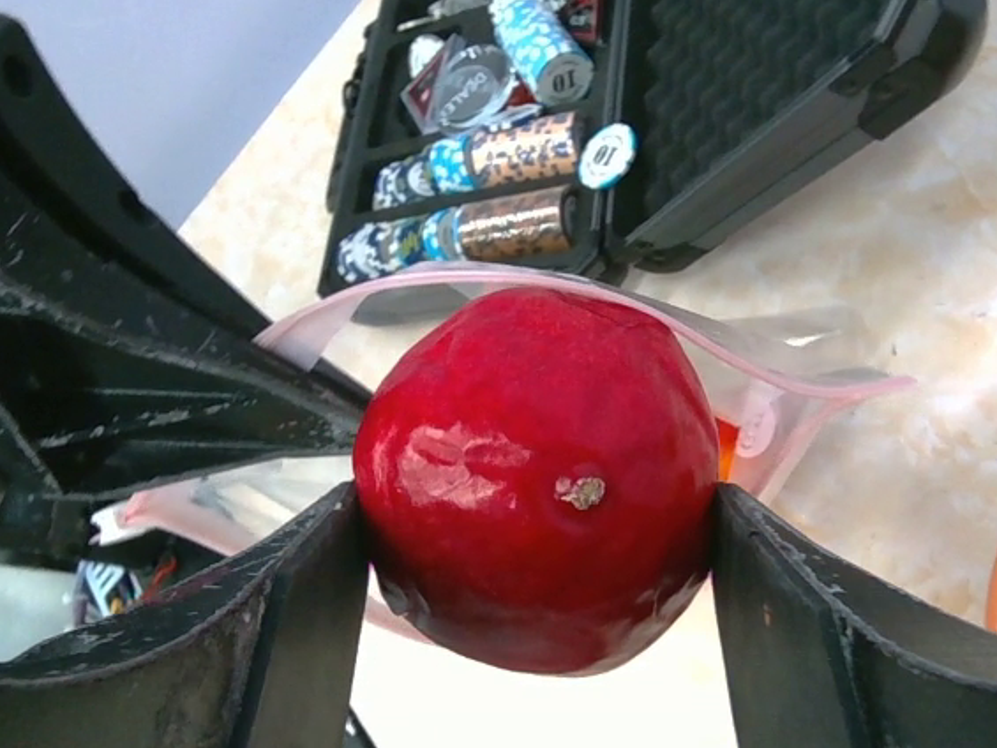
[request] Jaw opening for the red apple near (537, 477), in inches? Answer in JSON.
[reply] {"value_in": 2.4}
[request] What's the range from the camera to the red apple near (537, 477), in inches? Answer in JSON.
[reply] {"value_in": 4.7}
